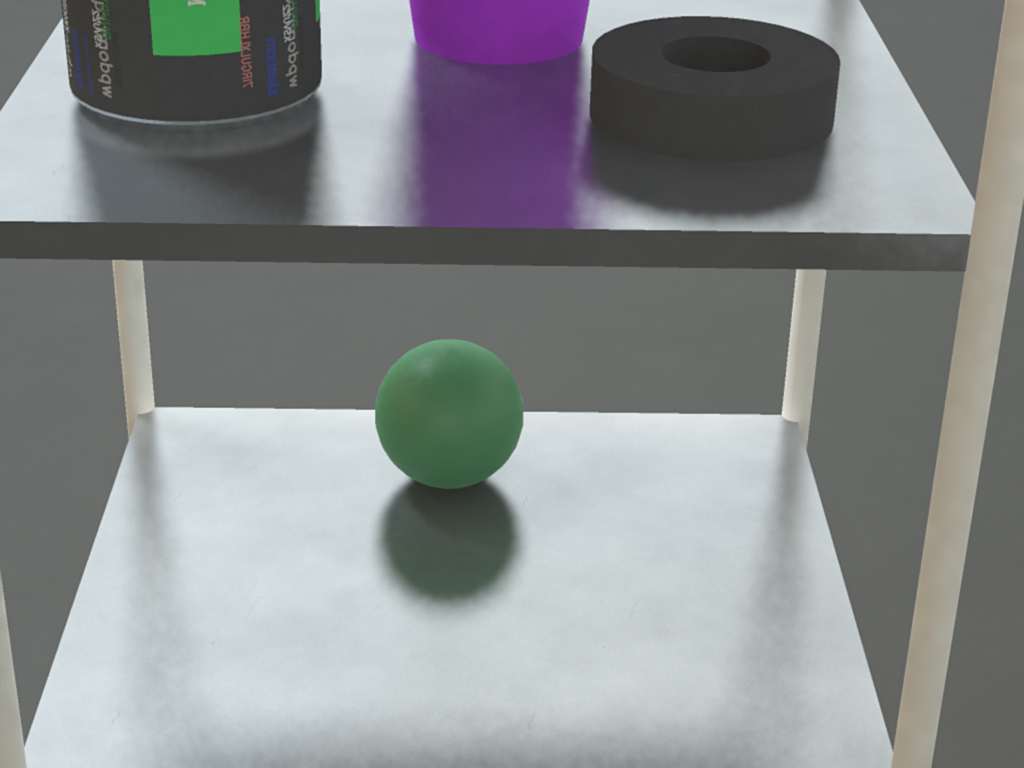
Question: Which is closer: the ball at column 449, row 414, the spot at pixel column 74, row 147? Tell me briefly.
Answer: It's the spot at pixel column 74, row 147.

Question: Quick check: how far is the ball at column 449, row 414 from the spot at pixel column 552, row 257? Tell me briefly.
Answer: About 8.3 inches apart.

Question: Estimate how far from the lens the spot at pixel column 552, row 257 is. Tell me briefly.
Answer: Approximately 18.8 inches.

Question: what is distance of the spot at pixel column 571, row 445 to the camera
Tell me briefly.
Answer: 29.4 inches or so.

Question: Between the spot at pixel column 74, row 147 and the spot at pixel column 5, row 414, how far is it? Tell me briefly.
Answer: Best guess: 26.5 inches.

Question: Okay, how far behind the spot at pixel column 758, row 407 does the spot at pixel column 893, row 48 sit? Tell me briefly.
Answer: The gap is 25.0 inches.

